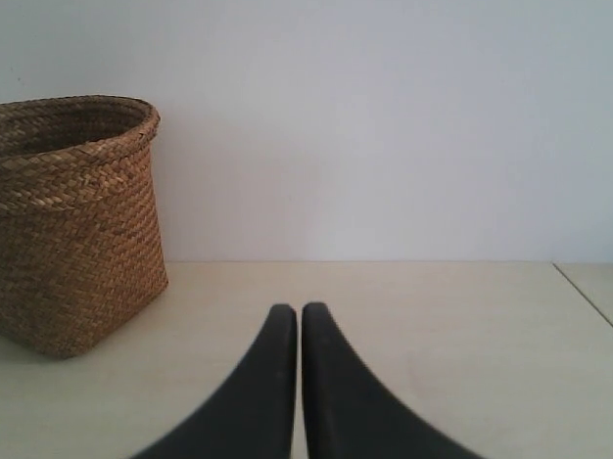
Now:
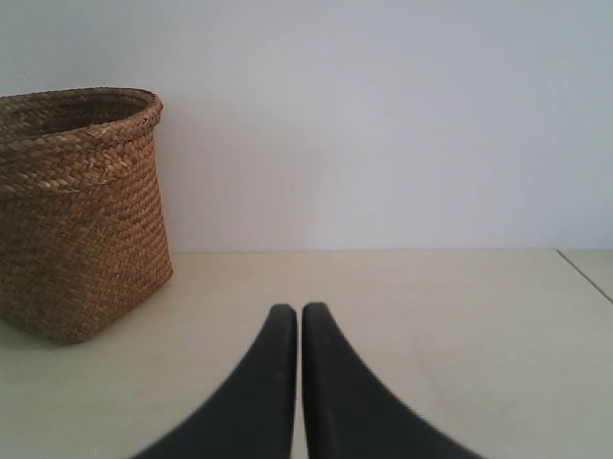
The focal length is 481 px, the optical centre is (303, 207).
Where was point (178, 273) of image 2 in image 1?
[174, 283]
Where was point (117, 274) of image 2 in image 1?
[111, 289]
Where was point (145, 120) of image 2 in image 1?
[141, 136]
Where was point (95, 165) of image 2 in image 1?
[90, 182]
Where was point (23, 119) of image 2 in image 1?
[18, 127]
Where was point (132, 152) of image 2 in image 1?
[128, 167]
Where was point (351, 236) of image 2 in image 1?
[347, 246]
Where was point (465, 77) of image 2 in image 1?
[465, 92]
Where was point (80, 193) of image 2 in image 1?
[75, 210]
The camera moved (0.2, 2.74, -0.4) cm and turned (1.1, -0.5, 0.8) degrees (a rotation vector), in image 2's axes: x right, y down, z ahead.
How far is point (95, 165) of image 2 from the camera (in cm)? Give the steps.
In image 1: (90, 182)
Lens distortion: small
With the camera's turn undone = (90, 182) rotated by (-1.1, 0.5, -0.8) degrees = (95, 194)
Shift in y = 194 − 165 = 29 px
Pixels from centre = 194 − 207 = -13 px
Depth = (focal length × move down − pixels from centre × move ahead) ÷ shift = (481 × 2.74 − (-13) × (-0.4)) ÷ 29 = (1317.94 − 5.2) ÷ 29 = 1312.74 ÷ 29 = 45.3 cm
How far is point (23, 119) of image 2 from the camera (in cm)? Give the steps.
In image 1: (18, 127)
Lens distortion: small
With the camera's turn undone = (18, 127) rotated by (-1.1, 0.5, -0.8) degrees = (23, 141)
Shift in y = 141 − 119 = 22 px
Pixels from centre = 141 − 207 = -66 px
Depth = (focal length × move down − pixels from centre × move ahead) ÷ shift = (481 × 2.74 − (-66) × (-0.4)) ÷ 22 = (1317.94 − 26.4) ÷ 22 = 1291.54 ÷ 22 = 58.7 cm
